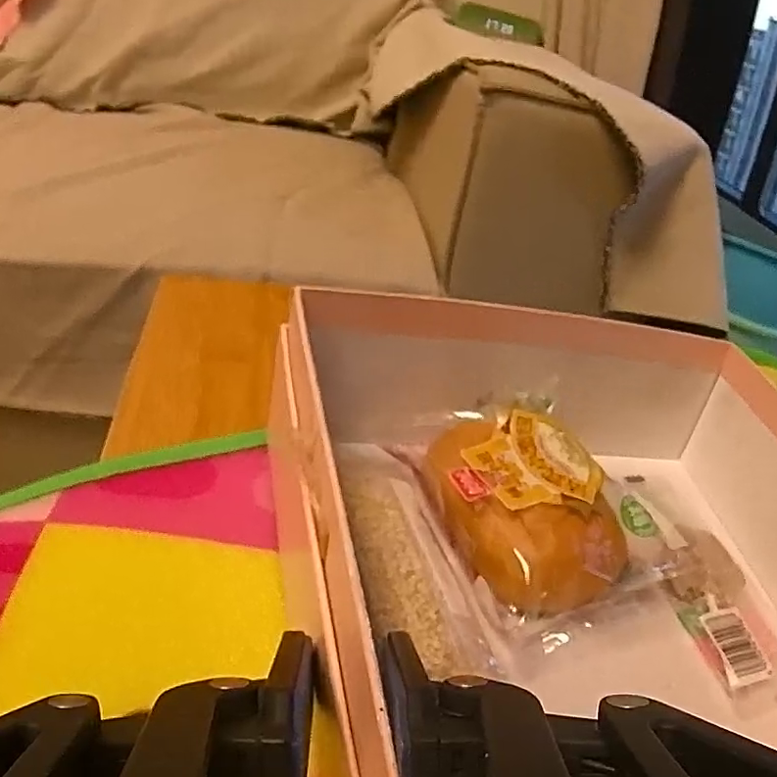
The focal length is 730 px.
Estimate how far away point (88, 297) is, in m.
0.643
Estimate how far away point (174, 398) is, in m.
0.312
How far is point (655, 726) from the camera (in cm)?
8.2
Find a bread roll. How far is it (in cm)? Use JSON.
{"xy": [554, 554], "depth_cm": 22.8}
